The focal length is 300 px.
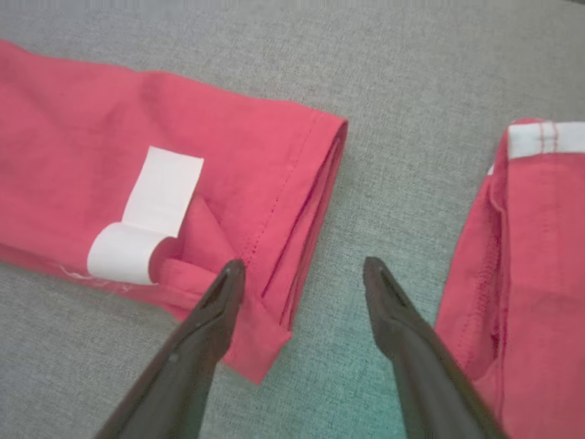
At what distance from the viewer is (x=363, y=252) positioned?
13.6cm

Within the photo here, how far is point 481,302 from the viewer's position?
4.80 inches

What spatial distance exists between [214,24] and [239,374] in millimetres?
202

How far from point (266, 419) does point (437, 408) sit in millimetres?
86

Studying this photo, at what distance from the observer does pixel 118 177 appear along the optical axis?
0.137 m

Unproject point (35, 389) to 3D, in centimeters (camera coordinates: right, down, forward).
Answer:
(-11.7, 7.7, 12.8)

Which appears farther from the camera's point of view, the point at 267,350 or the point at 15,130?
the point at 15,130

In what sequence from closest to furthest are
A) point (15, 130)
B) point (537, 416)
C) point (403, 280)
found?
point (537, 416)
point (403, 280)
point (15, 130)

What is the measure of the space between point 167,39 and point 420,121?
0.158m

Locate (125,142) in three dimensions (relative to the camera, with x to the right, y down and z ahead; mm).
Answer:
(-75, -35, 140)

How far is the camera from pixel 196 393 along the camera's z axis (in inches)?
2.57

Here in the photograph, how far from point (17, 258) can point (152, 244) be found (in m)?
0.084

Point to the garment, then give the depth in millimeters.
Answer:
[31, 122], 153 millimeters

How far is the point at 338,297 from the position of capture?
13.0 centimetres

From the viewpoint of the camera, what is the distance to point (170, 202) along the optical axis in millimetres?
123

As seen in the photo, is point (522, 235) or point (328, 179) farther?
point (328, 179)

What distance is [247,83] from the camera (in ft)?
0.567

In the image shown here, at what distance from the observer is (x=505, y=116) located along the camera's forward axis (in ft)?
0.522
